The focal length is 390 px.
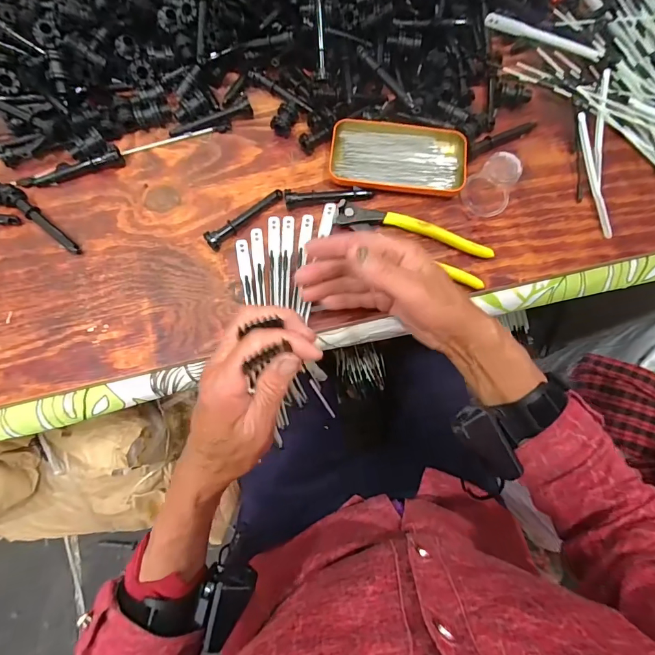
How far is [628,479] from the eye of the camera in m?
0.31

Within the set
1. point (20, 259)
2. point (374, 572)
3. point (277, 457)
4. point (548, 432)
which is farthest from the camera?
point (277, 457)

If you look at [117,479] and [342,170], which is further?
[117,479]

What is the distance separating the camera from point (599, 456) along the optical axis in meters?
0.30

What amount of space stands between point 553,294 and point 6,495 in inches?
34.75

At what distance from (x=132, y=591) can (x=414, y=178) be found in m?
0.46

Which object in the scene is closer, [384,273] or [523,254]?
[384,273]

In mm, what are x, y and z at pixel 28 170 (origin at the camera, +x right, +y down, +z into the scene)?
(-326, -171, 428)

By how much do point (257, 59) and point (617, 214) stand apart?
438mm

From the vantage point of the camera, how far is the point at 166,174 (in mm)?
429

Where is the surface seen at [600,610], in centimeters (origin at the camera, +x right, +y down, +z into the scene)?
(15.8, 16.4, 22.8)

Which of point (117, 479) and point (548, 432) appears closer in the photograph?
point (548, 432)

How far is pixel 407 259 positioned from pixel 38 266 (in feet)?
1.21

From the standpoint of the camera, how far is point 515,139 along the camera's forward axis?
17.56 inches

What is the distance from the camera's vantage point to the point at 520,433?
1.091 feet

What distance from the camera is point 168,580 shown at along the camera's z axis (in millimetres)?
296

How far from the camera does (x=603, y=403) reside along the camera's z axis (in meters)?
0.57

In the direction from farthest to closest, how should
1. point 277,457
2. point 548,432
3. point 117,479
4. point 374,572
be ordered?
1. point 117,479
2. point 277,457
3. point 548,432
4. point 374,572

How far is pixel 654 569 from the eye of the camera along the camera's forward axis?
0.854 feet

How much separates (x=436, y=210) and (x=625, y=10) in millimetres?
336

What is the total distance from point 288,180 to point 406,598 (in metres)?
0.39

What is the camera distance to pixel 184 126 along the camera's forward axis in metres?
0.44

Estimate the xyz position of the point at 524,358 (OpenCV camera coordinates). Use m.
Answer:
(0.163, 0.026, 0.325)
